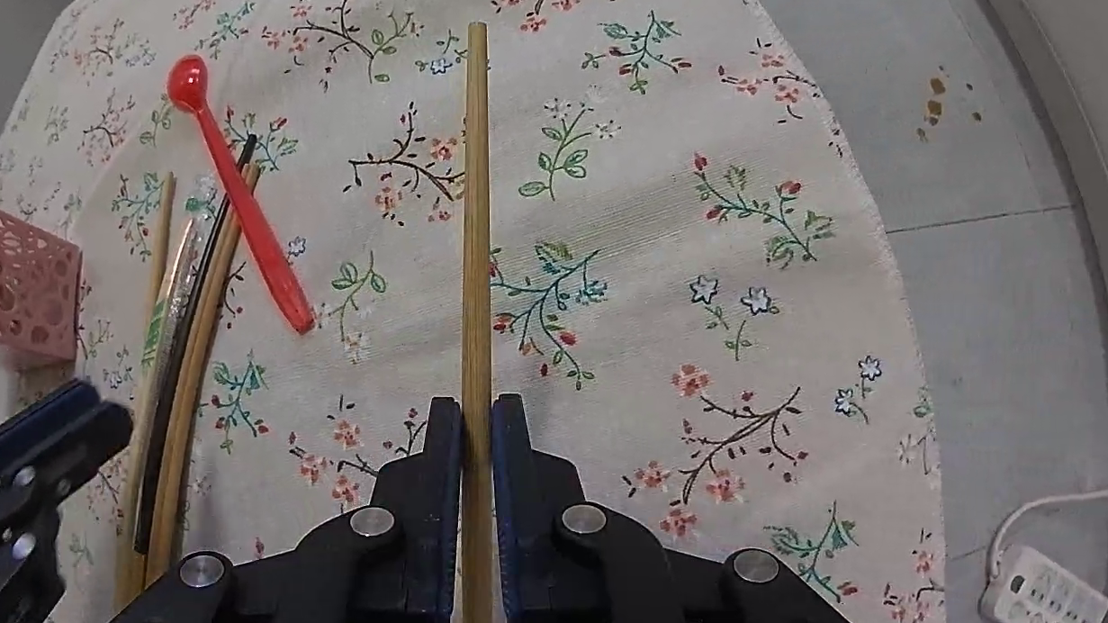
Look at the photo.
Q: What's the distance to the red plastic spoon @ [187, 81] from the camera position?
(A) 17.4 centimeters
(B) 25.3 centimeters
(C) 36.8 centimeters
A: B
